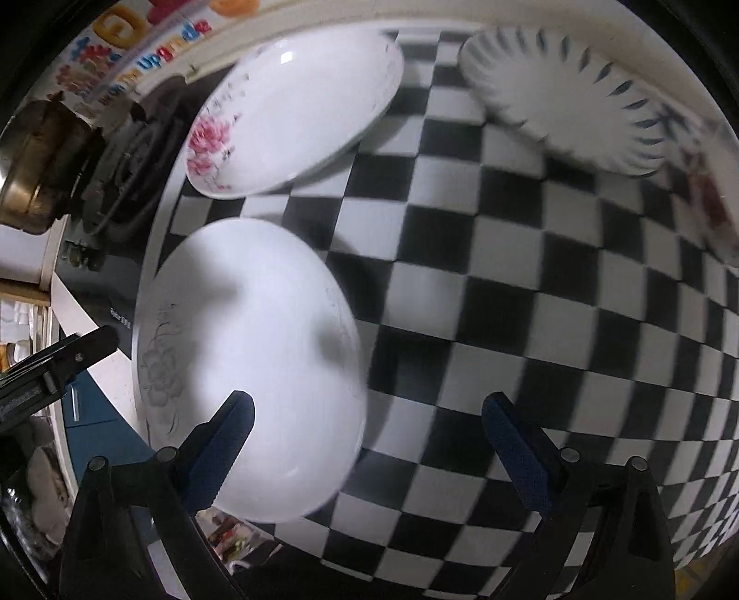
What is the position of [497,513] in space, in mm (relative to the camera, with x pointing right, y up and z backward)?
(85, -131, -139)

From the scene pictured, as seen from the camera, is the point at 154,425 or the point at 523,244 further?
the point at 154,425

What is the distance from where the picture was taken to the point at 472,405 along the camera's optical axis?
149mm

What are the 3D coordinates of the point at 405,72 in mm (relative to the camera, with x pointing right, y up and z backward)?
(31, 201, -173)

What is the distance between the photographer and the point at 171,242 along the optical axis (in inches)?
8.69

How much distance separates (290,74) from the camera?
0.677 ft

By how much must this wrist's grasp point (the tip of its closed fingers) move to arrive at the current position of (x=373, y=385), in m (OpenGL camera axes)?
(0.002, -0.006, -0.036)

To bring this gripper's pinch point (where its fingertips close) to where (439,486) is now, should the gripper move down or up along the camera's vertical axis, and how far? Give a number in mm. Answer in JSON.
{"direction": "down", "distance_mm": 71}

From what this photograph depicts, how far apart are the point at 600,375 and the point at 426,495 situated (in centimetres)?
13.2

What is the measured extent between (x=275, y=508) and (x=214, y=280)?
0.588ft

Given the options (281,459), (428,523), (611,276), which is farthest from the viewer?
(281,459)

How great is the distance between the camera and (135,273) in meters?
0.231

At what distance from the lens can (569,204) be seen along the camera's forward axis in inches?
5.39

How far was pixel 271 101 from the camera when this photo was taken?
207 mm

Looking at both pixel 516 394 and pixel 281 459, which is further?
pixel 281 459

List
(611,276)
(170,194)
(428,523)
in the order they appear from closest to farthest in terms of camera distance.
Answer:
(611,276) → (428,523) → (170,194)

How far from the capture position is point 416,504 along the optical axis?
151 millimetres

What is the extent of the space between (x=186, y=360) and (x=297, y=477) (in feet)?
0.439

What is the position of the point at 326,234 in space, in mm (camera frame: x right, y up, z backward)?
(-27, 51, -178)

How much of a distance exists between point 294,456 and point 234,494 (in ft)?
0.246

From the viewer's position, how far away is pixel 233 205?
0.203 m

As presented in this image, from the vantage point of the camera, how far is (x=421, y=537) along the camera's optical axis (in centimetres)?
14.9

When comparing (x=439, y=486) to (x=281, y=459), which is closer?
(x=439, y=486)

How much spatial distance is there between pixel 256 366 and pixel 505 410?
0.158m

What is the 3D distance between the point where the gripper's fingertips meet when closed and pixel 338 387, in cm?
4.0

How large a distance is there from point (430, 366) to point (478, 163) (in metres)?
0.131

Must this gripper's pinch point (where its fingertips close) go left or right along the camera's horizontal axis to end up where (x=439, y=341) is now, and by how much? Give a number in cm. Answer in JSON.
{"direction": "right", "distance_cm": 3.9}
